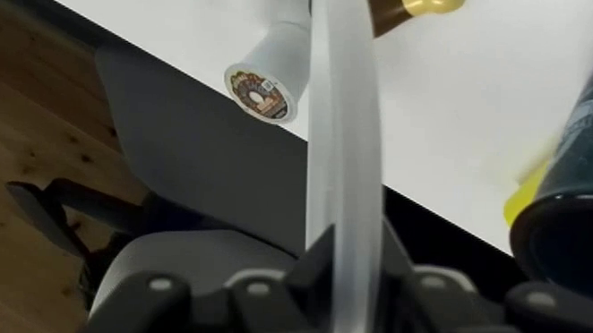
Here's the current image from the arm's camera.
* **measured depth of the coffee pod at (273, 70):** 0.38m.
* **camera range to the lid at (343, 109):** 0.14m.
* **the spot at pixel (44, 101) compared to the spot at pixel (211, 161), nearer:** The spot at pixel (211, 161).
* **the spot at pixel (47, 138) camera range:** 2.12m.
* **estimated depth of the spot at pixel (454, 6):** 0.33m.
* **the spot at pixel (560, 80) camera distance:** 0.34m.
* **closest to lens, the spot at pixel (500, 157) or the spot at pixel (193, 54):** The spot at pixel (500, 157).
